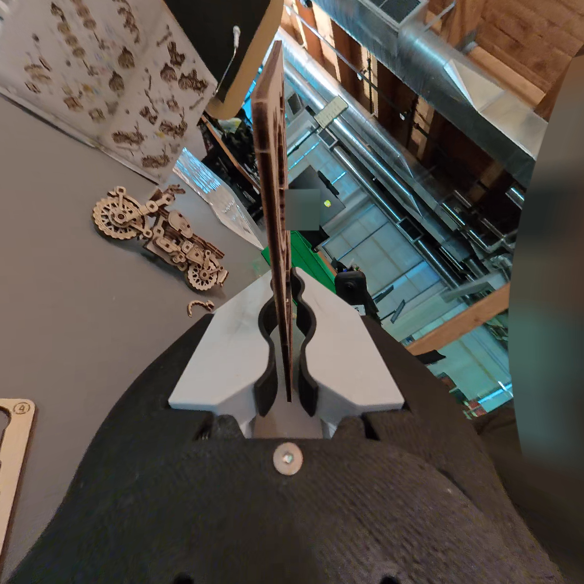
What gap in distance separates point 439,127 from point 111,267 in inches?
183.32

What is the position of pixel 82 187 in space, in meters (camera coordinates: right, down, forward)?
(-0.185, -0.092, 0.216)

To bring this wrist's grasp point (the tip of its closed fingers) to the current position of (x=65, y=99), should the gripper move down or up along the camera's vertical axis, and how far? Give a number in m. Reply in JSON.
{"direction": "up", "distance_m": 0.168}

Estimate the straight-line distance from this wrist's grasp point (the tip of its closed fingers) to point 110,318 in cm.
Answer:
12.1

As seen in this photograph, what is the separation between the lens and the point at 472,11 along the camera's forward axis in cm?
233.4

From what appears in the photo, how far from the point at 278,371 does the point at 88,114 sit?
13.52 inches

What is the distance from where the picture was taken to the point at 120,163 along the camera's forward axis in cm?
30.4

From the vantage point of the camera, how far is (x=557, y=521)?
19.3cm

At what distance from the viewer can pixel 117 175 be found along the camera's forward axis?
0.28 m

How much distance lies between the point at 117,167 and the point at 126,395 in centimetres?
33.0

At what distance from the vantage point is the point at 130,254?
0.21m

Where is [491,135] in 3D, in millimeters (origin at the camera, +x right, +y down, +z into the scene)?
(1771, -1391, 2173)

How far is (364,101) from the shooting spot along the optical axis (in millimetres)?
4837

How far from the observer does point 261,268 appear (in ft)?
1.72

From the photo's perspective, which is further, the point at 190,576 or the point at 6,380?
the point at 6,380

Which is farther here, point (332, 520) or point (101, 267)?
point (101, 267)

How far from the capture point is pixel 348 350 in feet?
0.26

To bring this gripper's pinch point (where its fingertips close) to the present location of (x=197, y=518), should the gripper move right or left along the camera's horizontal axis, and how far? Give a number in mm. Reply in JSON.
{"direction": "left", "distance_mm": 16}

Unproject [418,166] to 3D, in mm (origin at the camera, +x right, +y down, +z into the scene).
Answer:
(2259, -2227, 4359)

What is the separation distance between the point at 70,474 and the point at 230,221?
514 mm

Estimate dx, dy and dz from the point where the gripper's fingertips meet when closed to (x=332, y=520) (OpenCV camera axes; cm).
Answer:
(0.7, 5.4, -11.0)

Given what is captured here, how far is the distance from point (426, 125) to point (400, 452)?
16.181 ft

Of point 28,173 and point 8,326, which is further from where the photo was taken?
point 28,173

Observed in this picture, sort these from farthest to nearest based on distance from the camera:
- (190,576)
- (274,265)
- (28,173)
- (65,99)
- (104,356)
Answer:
(65,99), (28,173), (104,356), (274,265), (190,576)

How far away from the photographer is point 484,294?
438.9 centimetres

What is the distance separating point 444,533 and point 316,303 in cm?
7.3

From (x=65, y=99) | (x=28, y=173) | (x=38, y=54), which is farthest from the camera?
(x=65, y=99)
